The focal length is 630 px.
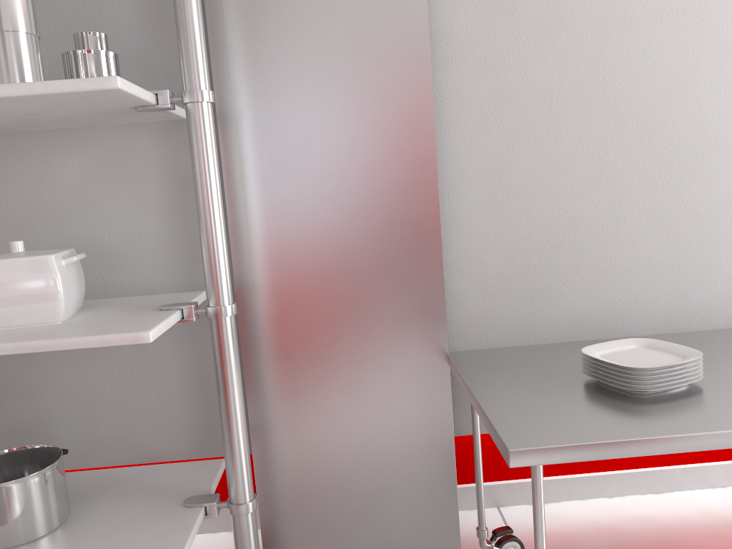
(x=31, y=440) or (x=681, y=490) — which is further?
(x=681, y=490)

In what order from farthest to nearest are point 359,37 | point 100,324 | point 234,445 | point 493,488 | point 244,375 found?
point 493,488, point 244,375, point 359,37, point 234,445, point 100,324

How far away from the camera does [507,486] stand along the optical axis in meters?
2.29

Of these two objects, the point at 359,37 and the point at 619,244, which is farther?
the point at 619,244

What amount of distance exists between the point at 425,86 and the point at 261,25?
475mm

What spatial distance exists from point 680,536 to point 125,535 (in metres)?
1.68

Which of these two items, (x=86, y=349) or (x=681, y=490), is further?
(x=681, y=490)

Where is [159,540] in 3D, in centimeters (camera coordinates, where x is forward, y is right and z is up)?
(146, -47, -61)

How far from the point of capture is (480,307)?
1.91m

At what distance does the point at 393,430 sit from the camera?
1.88m

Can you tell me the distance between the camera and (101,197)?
183 centimetres

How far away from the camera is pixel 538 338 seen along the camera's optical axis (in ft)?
6.32

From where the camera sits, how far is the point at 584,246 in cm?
189

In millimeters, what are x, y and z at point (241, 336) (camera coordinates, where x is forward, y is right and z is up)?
(1824, -357, -178)

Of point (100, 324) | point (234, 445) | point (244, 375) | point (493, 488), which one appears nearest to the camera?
point (100, 324)

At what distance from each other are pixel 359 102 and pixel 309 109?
0.45 feet

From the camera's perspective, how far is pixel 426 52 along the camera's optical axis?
68.4 inches

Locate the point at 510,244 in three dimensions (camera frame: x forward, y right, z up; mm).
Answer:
(1886, 431, 88)

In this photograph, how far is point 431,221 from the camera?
1798 millimetres

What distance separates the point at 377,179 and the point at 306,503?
984 mm

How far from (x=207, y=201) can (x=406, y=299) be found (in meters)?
0.64

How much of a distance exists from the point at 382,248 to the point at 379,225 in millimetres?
65

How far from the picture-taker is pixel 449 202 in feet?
6.12
